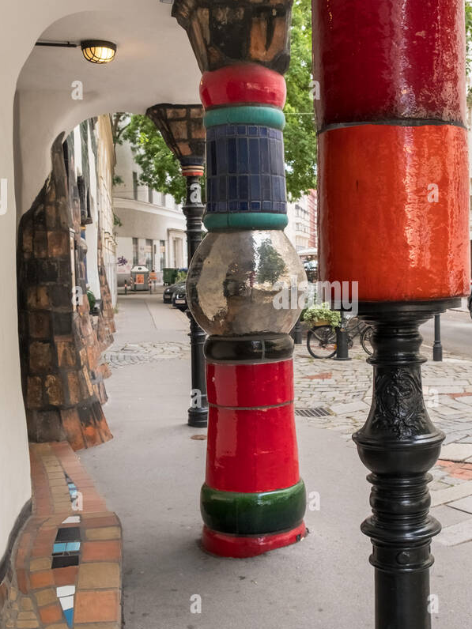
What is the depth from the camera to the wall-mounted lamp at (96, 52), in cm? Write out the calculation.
Edge pixels: (79, 48), (116, 48)
Physical size parallel to the image plane: about 28.9 cm
Apparent size = 116 - 79 = 37 px
Focal length: about 790 px
Depth = focal length * physical size / apparent size = 790 * 28.9 / 37 = 617.1 cm
